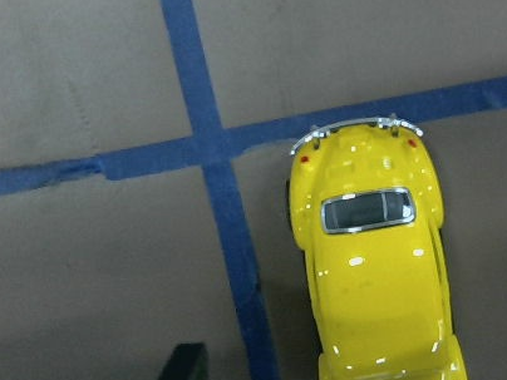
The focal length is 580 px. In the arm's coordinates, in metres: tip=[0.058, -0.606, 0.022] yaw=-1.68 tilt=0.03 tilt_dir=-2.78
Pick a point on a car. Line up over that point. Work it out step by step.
Car: at (363, 186)
Where the gripper would land: (377, 345)
Offset right in the picture ≈ -0.003 m
Offset up in the picture ≈ 0.046 m
Picture right, in the arm's axes = (cos(yaw), sin(yaw)) = (cos(-1.68), sin(-1.68)) = (-0.109, -0.994)
Picture up, in the arm's axes = (-sin(yaw), cos(yaw)) = (0.994, -0.109)
Move = offset right × picture right + offset up × picture up = -0.003 × (-0.109, -0.994) + 0.046 × (0.994, -0.109) = (0.046, -0.002) m
Goal = tip + move = (0.058, -0.606) + (0.046, -0.002) = (0.104, -0.608) m
Distance to move = √(0.046² + (-0.002)²) = 0.046 m
Lined up before moving (within 0.02 m)? 0.046 ≥ 0.02, so no
